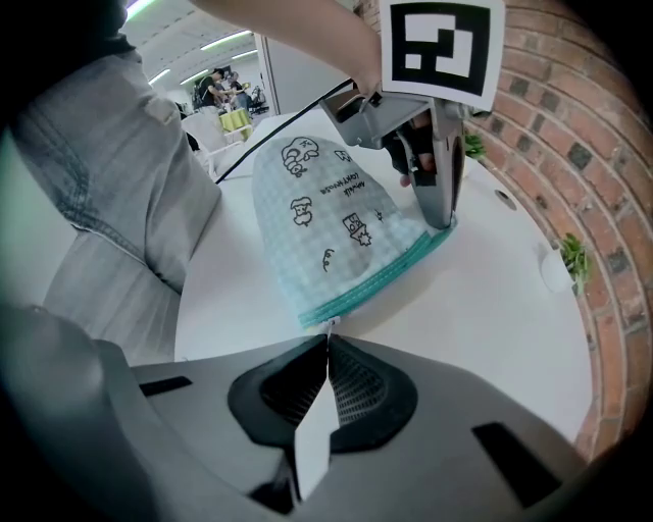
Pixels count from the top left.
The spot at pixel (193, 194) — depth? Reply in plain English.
The spot at pixel (193, 194) lies at roughly 14.8 cm from the camera.
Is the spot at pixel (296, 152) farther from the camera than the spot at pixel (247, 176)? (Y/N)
N
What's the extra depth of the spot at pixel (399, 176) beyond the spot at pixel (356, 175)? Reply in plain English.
Subtracting the depth of the spot at pixel (356, 175) from that of the spot at pixel (399, 176) gives 7.9 cm.
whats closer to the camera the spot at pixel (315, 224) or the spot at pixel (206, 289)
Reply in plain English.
In this photo, of the spot at pixel (315, 224) and the spot at pixel (206, 289), the one closer to the camera is the spot at pixel (315, 224).
